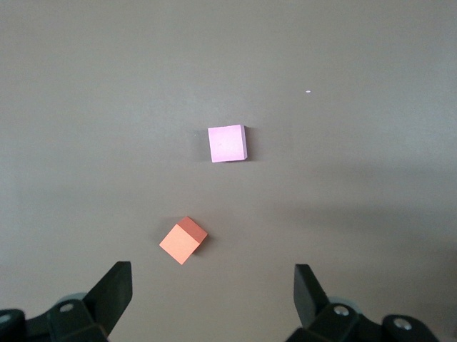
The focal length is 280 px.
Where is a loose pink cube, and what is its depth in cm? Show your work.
Location: (228, 143)
Edge pixels: (209, 145), (245, 142)
Span in the image = √((245 − 209)² + (145 − 142)²) = 36 px
True span ≈ 6.6 cm
Depth = focal length × true span ÷ span in the image = 280 × 6.6 ÷ 36 = 51.3 cm
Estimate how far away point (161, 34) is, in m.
0.553
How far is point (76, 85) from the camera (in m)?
0.594
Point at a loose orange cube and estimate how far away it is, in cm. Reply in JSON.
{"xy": [183, 241], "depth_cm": 53.2}
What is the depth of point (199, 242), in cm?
53.3
